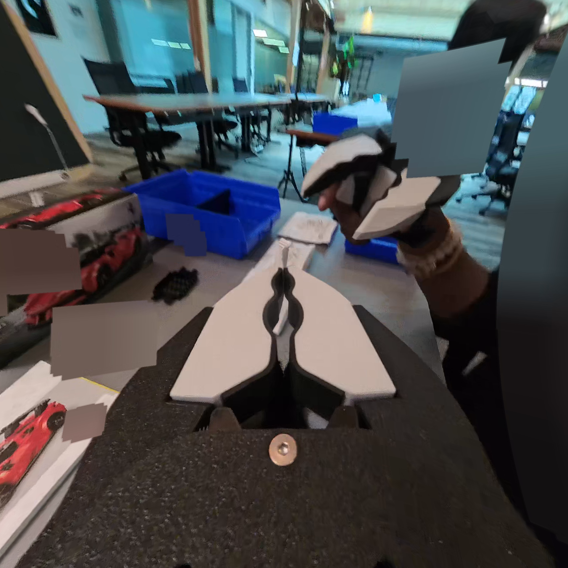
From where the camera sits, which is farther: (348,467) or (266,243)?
(266,243)

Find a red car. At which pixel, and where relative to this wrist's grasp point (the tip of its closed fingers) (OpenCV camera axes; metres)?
(109, 249), offset (-0.278, -0.047, 0.237)

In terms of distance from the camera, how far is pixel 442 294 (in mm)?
322

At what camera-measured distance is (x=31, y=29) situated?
3.19 m

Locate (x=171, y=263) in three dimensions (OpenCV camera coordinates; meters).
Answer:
(-0.230, -0.041, 0.488)

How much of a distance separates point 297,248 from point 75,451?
1.546 ft

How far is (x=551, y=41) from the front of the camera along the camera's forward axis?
3.08m

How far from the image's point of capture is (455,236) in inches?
10.46

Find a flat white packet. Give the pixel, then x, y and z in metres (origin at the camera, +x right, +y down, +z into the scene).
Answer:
[307,227], at (0.064, -0.153, 0.649)

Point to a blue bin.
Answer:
(209, 212)

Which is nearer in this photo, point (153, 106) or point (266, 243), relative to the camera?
point (266, 243)

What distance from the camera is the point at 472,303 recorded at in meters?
0.32

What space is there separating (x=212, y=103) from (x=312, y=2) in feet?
13.70

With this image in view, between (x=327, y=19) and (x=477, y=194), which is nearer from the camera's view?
(x=477, y=194)

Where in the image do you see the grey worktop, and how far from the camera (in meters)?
(221, 285), 0.452 meters

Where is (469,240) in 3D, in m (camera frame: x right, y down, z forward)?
(1.776, -0.411, 2.276)

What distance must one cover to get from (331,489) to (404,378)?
0.04 meters

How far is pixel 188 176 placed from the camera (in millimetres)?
660

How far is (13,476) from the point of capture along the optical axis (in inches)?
8.56

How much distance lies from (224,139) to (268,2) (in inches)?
140.62

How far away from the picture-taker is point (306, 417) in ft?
0.93

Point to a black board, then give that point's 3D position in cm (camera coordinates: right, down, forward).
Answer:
(18, 107), at (-37.0, -24.6, 33.2)
